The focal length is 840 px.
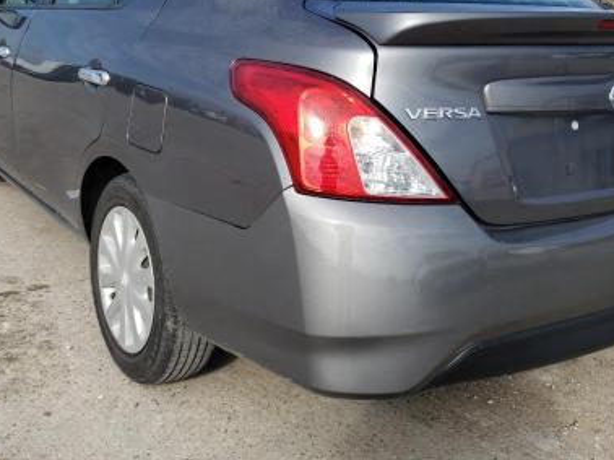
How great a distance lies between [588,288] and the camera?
7.19 ft

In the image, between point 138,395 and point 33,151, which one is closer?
point 138,395

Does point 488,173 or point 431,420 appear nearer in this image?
point 488,173

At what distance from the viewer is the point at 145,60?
249 cm

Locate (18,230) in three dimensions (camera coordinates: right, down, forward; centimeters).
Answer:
(-146, 0, 427)

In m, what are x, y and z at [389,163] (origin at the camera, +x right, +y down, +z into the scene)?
(0.19, -0.16, 1.94)

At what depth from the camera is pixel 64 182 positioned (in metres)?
3.10

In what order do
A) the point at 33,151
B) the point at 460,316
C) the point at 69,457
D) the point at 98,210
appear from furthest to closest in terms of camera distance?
the point at 33,151, the point at 98,210, the point at 69,457, the point at 460,316

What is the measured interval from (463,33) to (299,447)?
129 centimetres

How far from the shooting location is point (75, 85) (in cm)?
288

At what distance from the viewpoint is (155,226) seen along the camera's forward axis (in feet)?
8.03

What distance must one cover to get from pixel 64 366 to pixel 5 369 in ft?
0.63

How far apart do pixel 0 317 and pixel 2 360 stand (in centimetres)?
37

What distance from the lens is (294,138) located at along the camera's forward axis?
197 centimetres

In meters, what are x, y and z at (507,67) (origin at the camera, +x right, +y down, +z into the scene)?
(0.49, -0.40, 2.03)

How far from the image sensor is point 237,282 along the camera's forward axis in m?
2.15

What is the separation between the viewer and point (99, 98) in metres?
2.71

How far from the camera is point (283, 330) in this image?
206 centimetres

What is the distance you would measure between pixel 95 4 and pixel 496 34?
5.23 ft

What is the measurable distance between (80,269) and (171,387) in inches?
46.6

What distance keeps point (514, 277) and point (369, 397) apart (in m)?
0.46

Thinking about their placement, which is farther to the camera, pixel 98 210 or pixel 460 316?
pixel 98 210

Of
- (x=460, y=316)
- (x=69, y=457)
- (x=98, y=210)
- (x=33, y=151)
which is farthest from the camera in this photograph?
(x=33, y=151)
